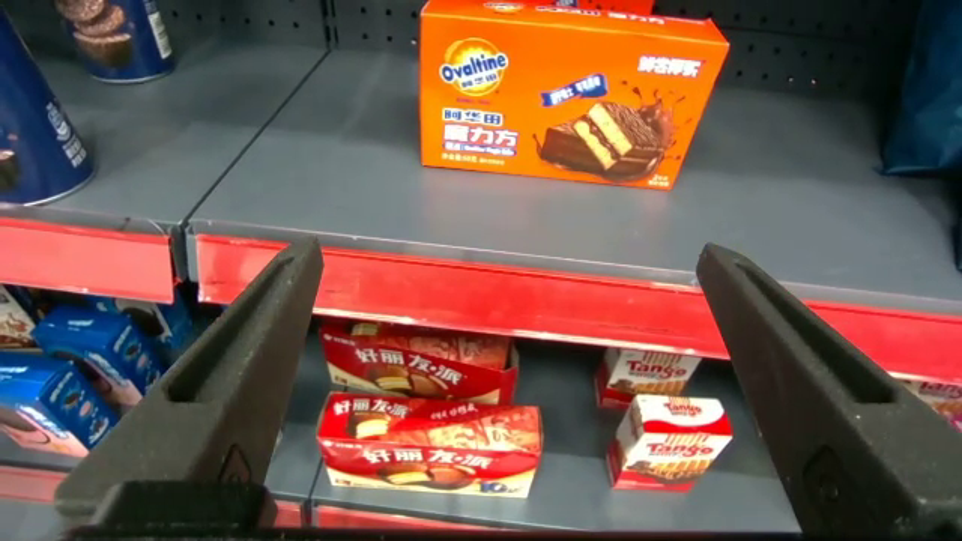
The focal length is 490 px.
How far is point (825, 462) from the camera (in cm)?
7.7
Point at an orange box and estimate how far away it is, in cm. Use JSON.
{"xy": [571, 90], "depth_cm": 30.2}
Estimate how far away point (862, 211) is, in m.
0.34
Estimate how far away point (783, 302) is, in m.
0.10
